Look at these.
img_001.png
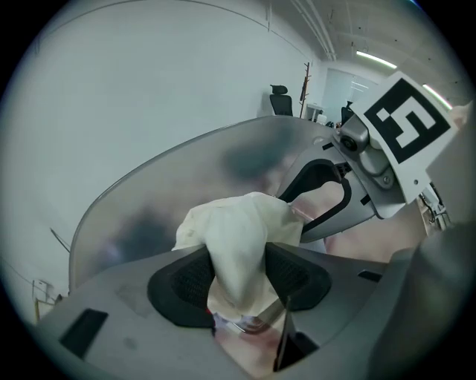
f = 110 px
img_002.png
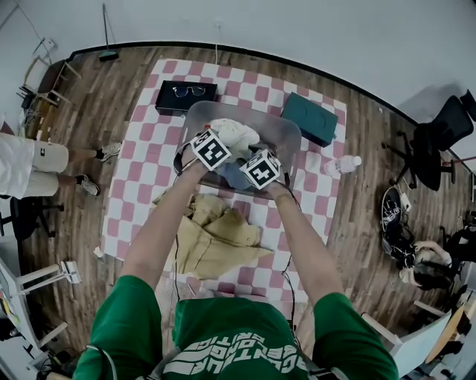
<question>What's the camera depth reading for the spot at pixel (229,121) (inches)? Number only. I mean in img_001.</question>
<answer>53.7</answer>
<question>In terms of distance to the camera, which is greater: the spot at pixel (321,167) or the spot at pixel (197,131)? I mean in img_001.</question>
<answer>spot at pixel (197,131)</answer>
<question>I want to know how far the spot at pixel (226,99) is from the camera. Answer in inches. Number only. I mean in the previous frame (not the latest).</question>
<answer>45.1</answer>
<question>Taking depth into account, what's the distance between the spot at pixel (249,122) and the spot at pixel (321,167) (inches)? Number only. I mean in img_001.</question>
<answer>4.8</answer>
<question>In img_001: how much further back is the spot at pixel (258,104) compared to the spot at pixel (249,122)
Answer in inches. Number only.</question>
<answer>54.3</answer>
